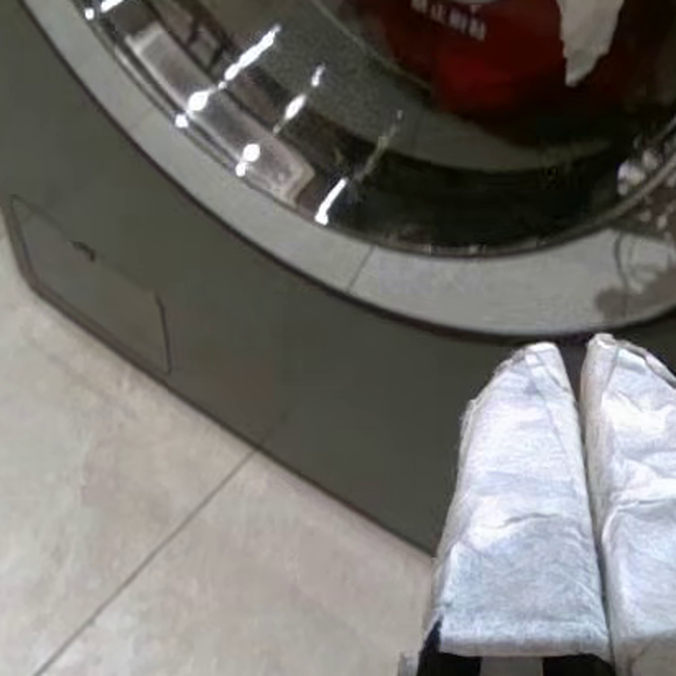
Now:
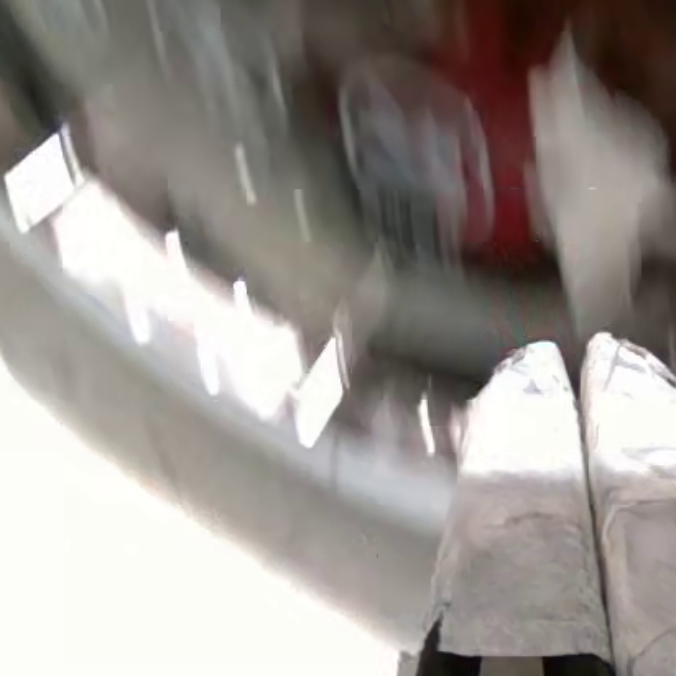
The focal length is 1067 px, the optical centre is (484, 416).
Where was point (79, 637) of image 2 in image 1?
[75, 498]
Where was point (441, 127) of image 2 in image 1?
out of view
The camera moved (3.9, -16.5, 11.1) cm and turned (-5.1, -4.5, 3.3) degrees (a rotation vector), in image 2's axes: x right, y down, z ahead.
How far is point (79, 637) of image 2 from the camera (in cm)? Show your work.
In image 1: (75, 498)
Lens distortion: small
Corrected for the turn = (75, 498) rotated by (5.1, 4.5, -3.3) degrees = (172, 422)
Parallax in y = 422 - 637 = -215 px
Pixels from centre = 422 - 416 = 6 px
Depth = (focal length × move down - pixels from centre × move ahead) / parallax = (1067 × (-16.5) - 6 × 11.1) / (-215) = (-17605.5 - 66.6) / (-215) = -17672.1 / (-215) = 82.2 cm
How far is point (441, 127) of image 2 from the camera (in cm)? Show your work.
In image 1: out of view, so can't triangulate
Depth ≈ 34.7 cm
